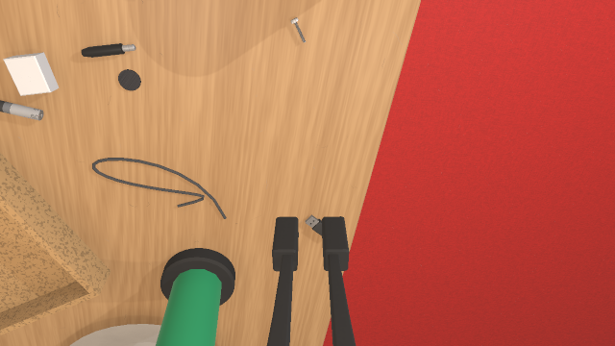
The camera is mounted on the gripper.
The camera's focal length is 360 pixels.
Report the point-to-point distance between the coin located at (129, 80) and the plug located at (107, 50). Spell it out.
three centimetres

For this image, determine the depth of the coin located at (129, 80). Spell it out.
thirty-five centimetres

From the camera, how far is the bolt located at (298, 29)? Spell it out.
thirty-four centimetres

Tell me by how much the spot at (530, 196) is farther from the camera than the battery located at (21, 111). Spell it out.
ninety-five centimetres

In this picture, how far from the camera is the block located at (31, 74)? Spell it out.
thirty-two centimetres

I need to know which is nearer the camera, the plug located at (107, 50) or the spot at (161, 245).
the plug located at (107, 50)

